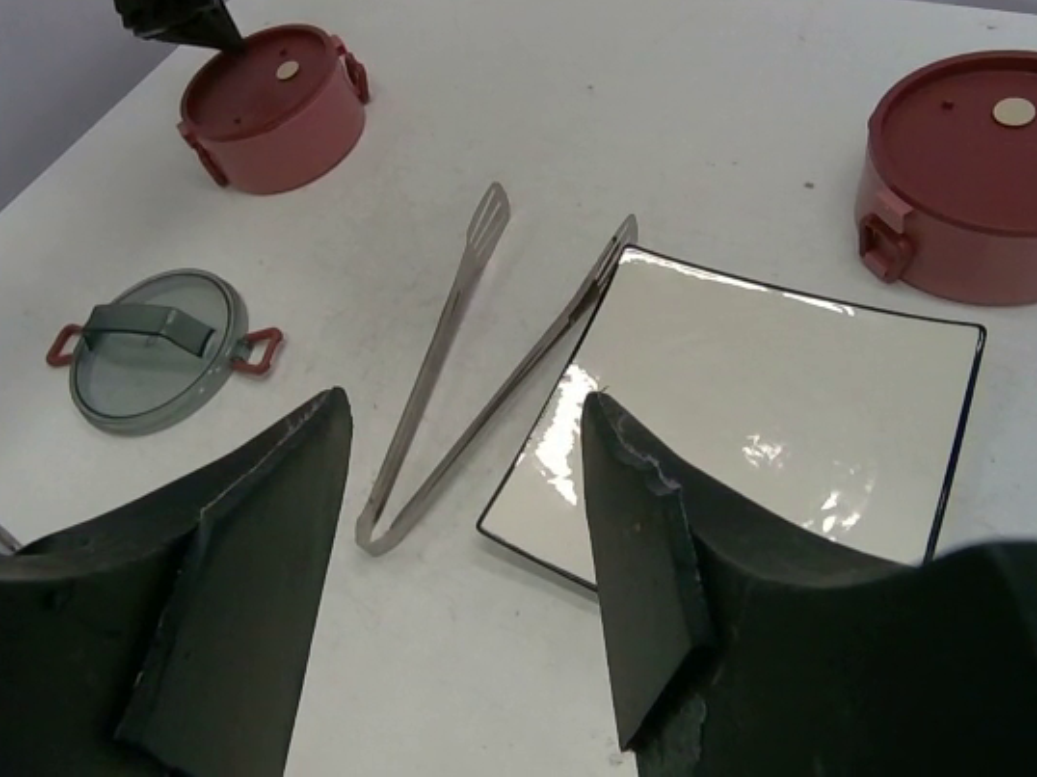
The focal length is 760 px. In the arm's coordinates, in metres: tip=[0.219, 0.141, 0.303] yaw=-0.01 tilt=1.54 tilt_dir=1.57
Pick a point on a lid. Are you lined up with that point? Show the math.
Lid: at (993, 139)
Spot straight below the gripper: (629, 704)
Gap right in the picture ≈ 0.245 m
Gap up in the picture ≈ 0.271 m
Picture right, in the arm's axes = (cos(yaw), sin(yaw)) = (cos(-0.01), sin(-0.01)) = (1.000, -0.010)
Picture up, in the arm's axes = (-sin(yaw), cos(yaw)) = (0.010, 1.000)
Move = gap right × picture right + gap up × picture up = 0.245 × (1.000, -0.010) + 0.271 × (0.010, 1.000) = (0.248, 0.269) m
Target = tip + move = (0.219, 0.141) + (0.248, 0.269) = (0.467, 0.410) m
Length of the move = √(0.248² + 0.269²) = 0.366 m
Lined up (within 0.02 m)? 0.366 ≥ 0.02, so no
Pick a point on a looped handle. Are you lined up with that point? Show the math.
Looped handle: at (270, 334)
Spot straight below the gripper: (629, 704)
Gap right in the picture ≈ -0.237 m
Gap up in the picture ≈ 0.257 m
Picture right, in the arm's axes = (cos(yaw), sin(yaw)) = (cos(-0.01), sin(-0.01)) = (1.000, -0.010)
Picture up, in the arm's axes = (-sin(yaw), cos(yaw)) = (0.010, 1.000)
Move = gap right × picture right + gap up × picture up = -0.237 × (1.000, -0.010) + 0.257 × (0.010, 1.000) = (-0.234, 0.259) m
Target = tip + move = (0.219, 0.141) + (-0.234, 0.259) = (-0.015, 0.400) m
Length of the move = √((-0.234)² + 0.259²) = 0.349 m
Lined up (within 0.02 m)? 0.349 ≥ 0.02, so no
